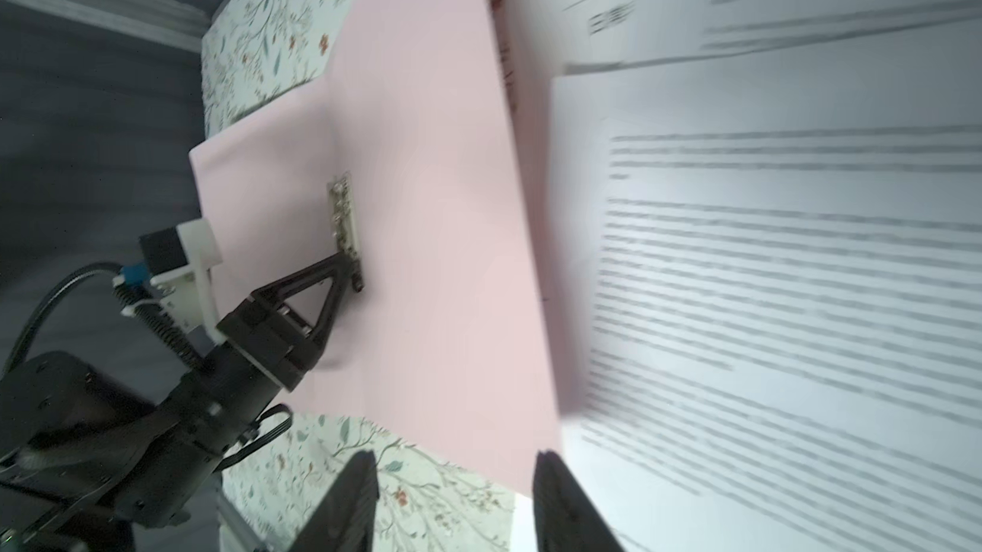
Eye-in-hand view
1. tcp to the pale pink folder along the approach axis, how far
~5.9 inches.
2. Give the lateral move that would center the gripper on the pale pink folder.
0.5 inches to the left.
